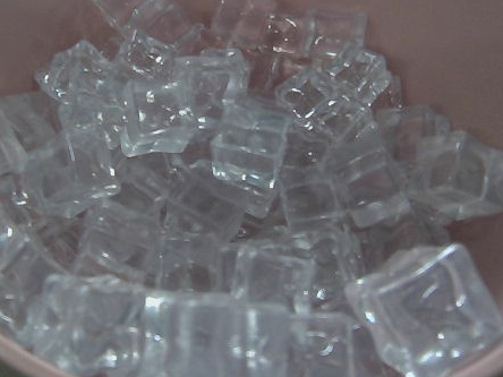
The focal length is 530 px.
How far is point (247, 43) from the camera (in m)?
0.23
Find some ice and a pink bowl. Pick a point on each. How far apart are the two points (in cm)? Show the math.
Ice: pixel (458, 178), depth ≈ 17.6 cm
Pink bowl: pixel (476, 53), depth ≈ 19.1 cm
Offset in the image plane ≈ 4.7 cm
Depth offset = 19.1 - 17.6 = 1.5 cm
Total distance = √(offset in the image plane² + depth offset²) = √(4.7² + 1.5²) = 4.9 cm
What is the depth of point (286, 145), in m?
0.20
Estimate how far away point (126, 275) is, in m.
0.16
